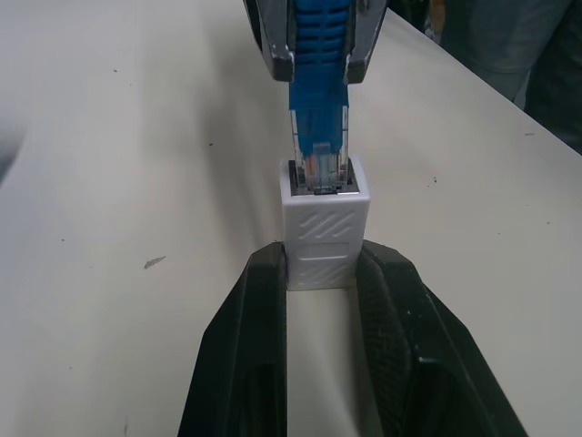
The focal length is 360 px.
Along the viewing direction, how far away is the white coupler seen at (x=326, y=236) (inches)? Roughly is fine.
3
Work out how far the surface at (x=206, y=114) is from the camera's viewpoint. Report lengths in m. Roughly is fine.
0.18
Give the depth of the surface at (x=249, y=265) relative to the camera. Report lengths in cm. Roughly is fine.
8
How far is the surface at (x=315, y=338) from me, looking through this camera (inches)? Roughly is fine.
4
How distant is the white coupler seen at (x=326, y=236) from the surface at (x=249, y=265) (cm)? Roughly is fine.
2
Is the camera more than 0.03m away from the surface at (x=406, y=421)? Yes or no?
yes
